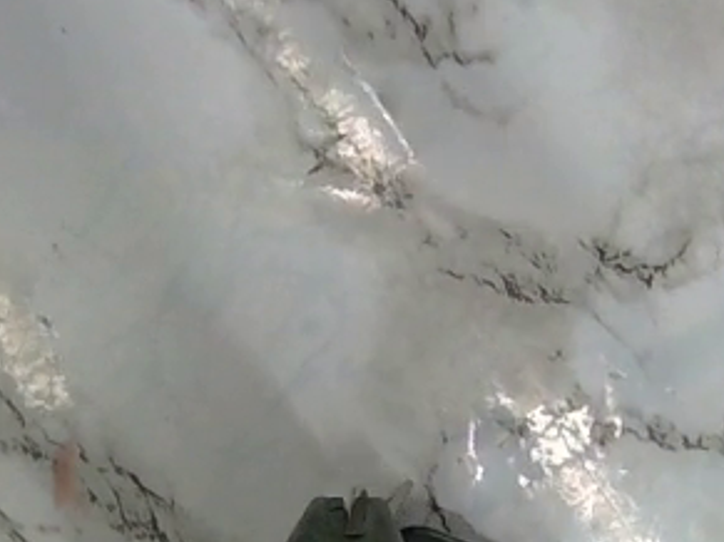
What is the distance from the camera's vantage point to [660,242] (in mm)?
189

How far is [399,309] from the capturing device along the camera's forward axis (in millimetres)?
186

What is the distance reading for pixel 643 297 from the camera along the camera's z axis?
0.188 metres

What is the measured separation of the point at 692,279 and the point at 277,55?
0.089m

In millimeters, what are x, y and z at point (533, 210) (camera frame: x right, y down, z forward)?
(33, -11, 187)

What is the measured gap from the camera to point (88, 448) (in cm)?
18.2

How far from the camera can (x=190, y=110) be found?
184mm

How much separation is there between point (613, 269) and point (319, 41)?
0.070 meters

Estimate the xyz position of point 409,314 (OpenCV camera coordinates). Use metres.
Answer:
(0.009, 0.009, 0.186)

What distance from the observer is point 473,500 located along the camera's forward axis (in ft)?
0.609

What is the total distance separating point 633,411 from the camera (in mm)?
188

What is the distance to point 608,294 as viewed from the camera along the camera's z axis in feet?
0.616

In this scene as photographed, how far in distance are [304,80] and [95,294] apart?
0.180 ft

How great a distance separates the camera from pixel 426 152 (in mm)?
186

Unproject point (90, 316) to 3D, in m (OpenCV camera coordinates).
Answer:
(-0.050, 0.009, 0.182)

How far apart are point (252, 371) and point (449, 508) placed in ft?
0.151

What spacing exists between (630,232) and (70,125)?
0.106 metres

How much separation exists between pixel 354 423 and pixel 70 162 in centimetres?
7.1
